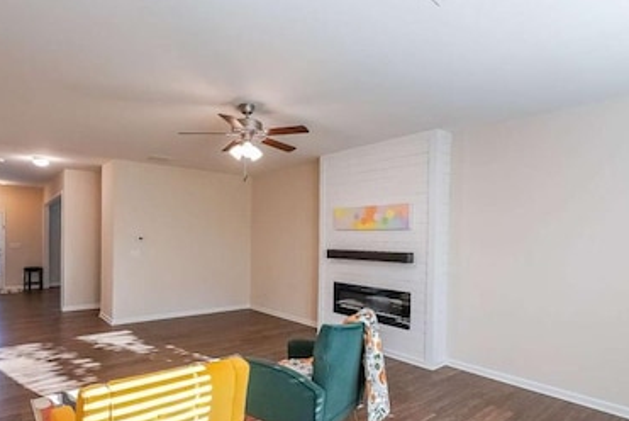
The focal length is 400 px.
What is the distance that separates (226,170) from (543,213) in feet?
16.7

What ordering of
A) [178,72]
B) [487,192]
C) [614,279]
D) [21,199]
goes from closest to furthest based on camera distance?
[178,72] < [614,279] < [487,192] < [21,199]

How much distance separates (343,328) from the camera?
2.64 meters

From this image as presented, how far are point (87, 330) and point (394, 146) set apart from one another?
5.12 meters

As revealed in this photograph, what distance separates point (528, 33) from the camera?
2689 mm

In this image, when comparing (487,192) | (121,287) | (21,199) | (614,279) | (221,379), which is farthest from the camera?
(21,199)

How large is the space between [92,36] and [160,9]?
1.96ft

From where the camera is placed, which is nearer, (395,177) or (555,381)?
(555,381)

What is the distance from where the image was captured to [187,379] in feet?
5.12

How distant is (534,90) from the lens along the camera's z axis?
362 cm

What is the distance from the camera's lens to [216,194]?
24.9ft

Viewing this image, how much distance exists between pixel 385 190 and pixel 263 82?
2.48 m

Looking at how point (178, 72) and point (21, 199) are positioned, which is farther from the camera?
point (21, 199)

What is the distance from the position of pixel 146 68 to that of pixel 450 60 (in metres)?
2.21

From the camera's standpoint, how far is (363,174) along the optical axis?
5.55 meters

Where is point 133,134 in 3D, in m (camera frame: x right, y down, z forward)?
(-2.25, -0.90, 4.83)

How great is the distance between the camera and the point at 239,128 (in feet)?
12.4

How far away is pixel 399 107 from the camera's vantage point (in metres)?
4.03

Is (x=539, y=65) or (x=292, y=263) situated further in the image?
(x=292, y=263)

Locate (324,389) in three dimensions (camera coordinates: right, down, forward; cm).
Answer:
(5, 116, 248)

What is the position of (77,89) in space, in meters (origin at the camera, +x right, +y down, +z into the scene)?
(-2.05, -1.02, 3.36)

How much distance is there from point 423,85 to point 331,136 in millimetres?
1684

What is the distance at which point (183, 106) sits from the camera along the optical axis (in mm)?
3830
